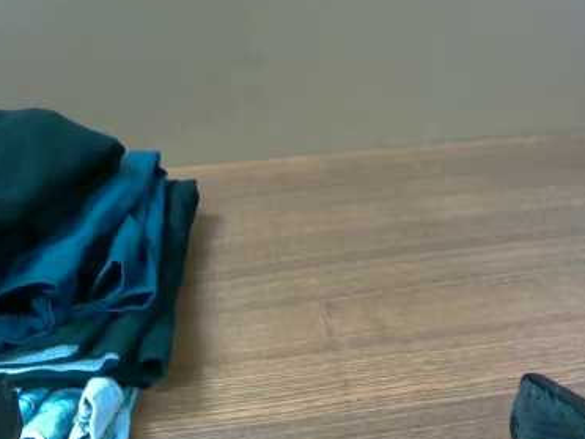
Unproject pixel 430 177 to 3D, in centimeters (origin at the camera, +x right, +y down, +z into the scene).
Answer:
(14.7, -4.6, 55.7)

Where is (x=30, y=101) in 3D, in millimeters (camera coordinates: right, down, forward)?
(-281, -127, 533)

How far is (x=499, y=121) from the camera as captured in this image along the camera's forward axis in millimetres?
641

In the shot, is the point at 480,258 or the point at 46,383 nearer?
the point at 46,383

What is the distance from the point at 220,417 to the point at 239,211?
0.795ft

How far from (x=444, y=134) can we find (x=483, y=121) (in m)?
0.050

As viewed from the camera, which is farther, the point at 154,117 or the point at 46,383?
the point at 154,117

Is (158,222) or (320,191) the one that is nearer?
(158,222)

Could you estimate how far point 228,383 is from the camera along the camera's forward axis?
318mm

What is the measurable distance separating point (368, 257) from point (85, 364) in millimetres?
243

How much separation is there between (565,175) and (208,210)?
37.7 centimetres

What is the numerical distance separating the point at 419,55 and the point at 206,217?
11.85 inches

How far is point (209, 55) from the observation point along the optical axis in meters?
0.539

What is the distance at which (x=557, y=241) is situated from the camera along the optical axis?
1.459 feet

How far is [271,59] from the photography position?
0.552 meters

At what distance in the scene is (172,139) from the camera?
582 millimetres

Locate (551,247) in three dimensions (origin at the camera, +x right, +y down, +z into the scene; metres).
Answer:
(0.216, 0.024, 0.436)

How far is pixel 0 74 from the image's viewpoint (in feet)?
1.683

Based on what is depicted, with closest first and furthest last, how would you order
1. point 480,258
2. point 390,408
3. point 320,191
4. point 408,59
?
1. point 390,408
2. point 480,258
3. point 320,191
4. point 408,59

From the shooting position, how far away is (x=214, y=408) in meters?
0.302

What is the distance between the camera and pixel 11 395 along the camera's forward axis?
3.61 inches

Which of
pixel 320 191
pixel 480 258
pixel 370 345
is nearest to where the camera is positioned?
pixel 370 345

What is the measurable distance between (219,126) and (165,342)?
343 mm
